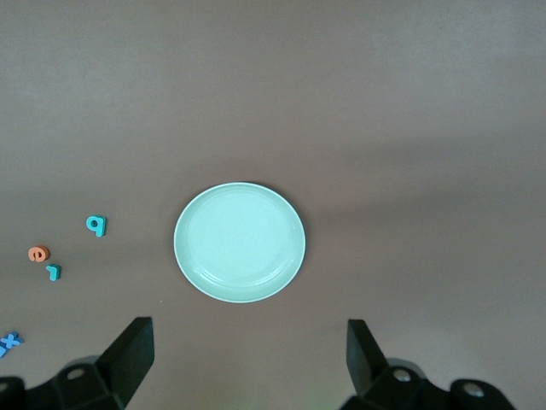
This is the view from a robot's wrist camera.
depth from camera for pixel column 175, row 344
(A) 19.9 cm (B) 34.0 cm (C) 58.0 cm (D) 11.6 cm
Answer: C
Is pixel column 176, row 336 farther from the camera than pixel column 112, row 57?
(A) No (B) Yes
Answer: B
What is the distance between the camera and pixel column 11, row 121?
(A) 23.2 cm (B) 45.7 cm
Answer: B
Looking at this photo, what's the depth of pixel column 400, row 101?
(A) 47.1 cm (B) 27.2 cm (C) 81.5 cm
Answer: A
I want to know how far pixel column 200, row 131 is from the camera.
(A) 30.8 cm (B) 13.1 cm (C) 47.2 cm (D) 20.1 cm
Answer: C
camera to pixel column 107, row 129 distance pls
(A) 10.2 cm (B) 46.6 cm (C) 21.8 cm (D) 4.8 cm
Answer: B
I need the actual distance from pixel column 11, row 121 to pixel column 107, row 129, not the on-screen one.
(A) 13.2 cm (B) 26.8 cm
Answer: A
Estimate, in the real 3D scene, the distance from pixel column 112, row 57 to pixel column 200, row 131.
(A) 10.0 cm (B) 14.8 cm
Answer: B
